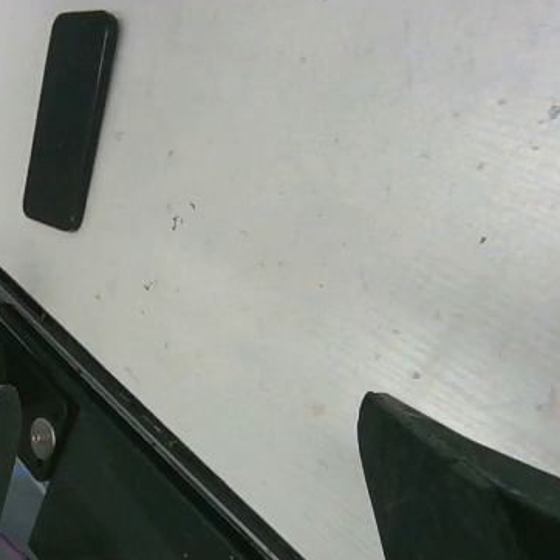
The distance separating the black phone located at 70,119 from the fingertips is 32.7 centimeters.
